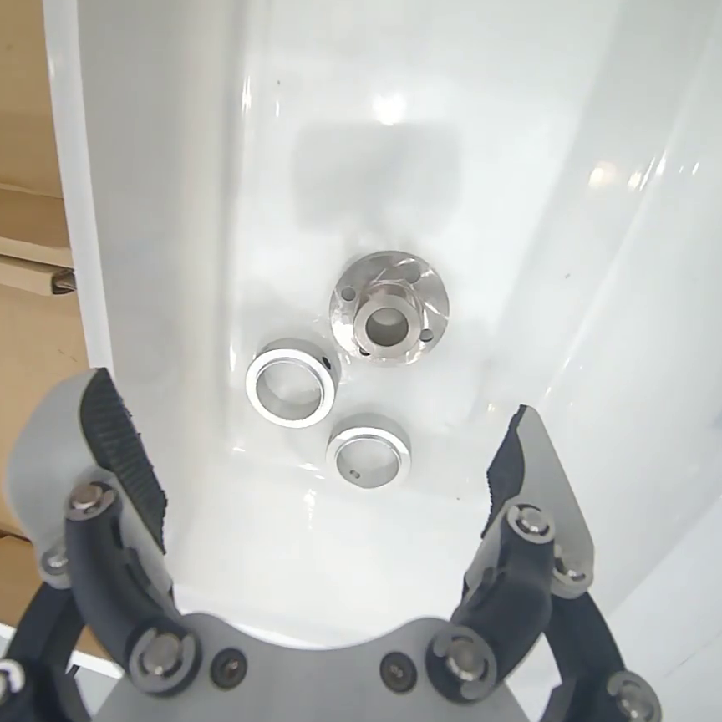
[request] Looking at the picture, what's the actual width of the flanged hub located at <390, 318>?
[reply] 5.5 centimetres
[request] For my depth test, please say which of the flanged hub located at <390, 318> and the smaller collar located at <369, 451> is the farther object.
[reply] the smaller collar
[request] Can you measure the smaller collar located at <369, 451> to the flanged hub located at <390, 318>?
[reply] 8.7 centimetres
